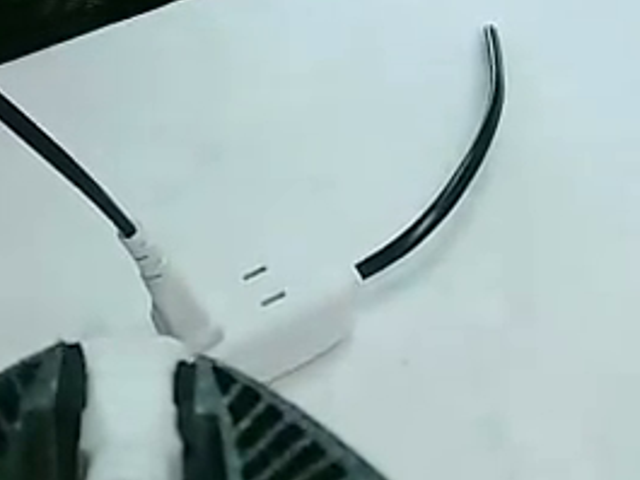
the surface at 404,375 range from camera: 11.2in.
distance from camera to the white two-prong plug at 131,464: 4.6in.
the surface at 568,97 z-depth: 13.5in.
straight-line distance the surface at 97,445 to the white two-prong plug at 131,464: 0.2in.
